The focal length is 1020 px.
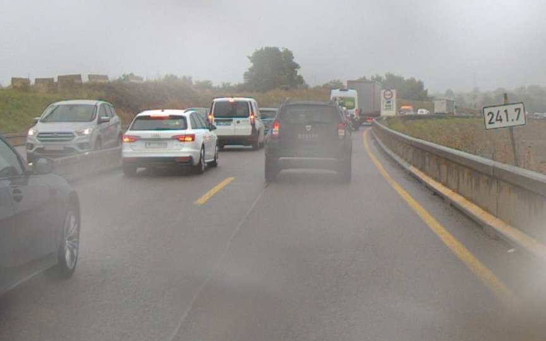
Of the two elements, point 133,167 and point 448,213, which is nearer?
point 448,213

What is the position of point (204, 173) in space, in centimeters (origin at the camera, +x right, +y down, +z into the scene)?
(-147, 6, 2222)

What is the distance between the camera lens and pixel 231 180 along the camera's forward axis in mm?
21100

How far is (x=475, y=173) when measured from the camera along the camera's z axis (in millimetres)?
14123

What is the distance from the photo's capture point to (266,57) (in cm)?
2031

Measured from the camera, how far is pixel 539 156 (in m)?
14.0

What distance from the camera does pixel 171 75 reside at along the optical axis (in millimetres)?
22114

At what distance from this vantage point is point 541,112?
14.0 m

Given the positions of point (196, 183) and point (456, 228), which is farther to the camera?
point (196, 183)

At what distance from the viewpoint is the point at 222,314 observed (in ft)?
25.3

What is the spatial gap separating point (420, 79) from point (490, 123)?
1.14 m

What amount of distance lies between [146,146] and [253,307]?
14.4 m

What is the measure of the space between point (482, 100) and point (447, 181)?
9.85 feet

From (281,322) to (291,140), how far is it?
13143 millimetres

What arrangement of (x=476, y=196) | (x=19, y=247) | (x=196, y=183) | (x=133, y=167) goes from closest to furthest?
(x=19, y=247), (x=476, y=196), (x=196, y=183), (x=133, y=167)

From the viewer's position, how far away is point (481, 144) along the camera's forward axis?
14.1 meters

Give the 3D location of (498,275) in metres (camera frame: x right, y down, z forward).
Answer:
(2.02, 0.90, 9.12)

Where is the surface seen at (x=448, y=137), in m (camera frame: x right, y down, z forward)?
(2.46, -0.43, 14.21)

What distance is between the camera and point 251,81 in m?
20.4

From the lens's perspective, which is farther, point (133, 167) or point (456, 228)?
point (133, 167)

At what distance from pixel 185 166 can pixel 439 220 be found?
9.05 meters

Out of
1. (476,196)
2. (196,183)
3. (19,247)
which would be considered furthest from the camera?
(196,183)

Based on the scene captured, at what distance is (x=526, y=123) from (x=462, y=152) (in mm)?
958
